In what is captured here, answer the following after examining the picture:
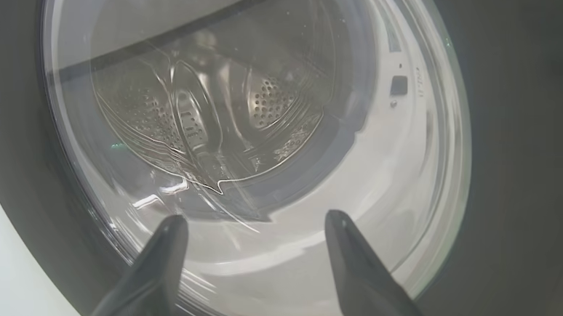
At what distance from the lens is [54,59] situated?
28.6 centimetres

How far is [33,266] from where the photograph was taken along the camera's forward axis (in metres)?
0.365

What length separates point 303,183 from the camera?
1.398 feet

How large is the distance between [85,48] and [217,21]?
0.121 metres

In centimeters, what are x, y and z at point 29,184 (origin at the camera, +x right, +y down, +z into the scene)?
(-22.1, 2.4, 30.1)

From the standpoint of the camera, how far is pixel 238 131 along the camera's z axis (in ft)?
1.379

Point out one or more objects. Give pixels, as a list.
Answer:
- glass porthole [252, 123]

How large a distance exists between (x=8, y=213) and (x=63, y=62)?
0.145 m

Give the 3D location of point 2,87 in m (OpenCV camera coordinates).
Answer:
(-0.221, -0.056, 0.269)

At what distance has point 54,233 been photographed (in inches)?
12.65

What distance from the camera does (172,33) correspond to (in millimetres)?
342

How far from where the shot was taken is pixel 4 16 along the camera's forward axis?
0.251 meters

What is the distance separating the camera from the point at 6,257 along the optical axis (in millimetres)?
353
